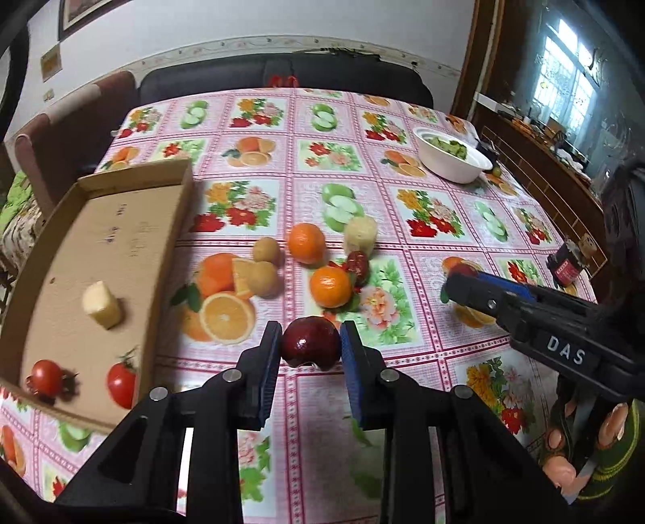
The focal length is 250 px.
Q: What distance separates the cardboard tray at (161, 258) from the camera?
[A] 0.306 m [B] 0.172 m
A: B
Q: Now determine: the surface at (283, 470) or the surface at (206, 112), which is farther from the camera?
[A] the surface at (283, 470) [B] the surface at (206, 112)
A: B
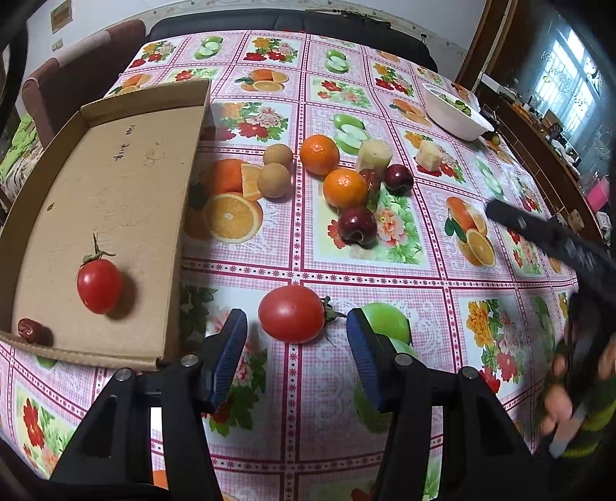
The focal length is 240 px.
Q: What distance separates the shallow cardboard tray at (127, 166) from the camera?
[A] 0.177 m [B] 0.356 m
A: A
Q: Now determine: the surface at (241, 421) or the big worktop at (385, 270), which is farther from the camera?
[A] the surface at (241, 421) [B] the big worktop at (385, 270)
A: B
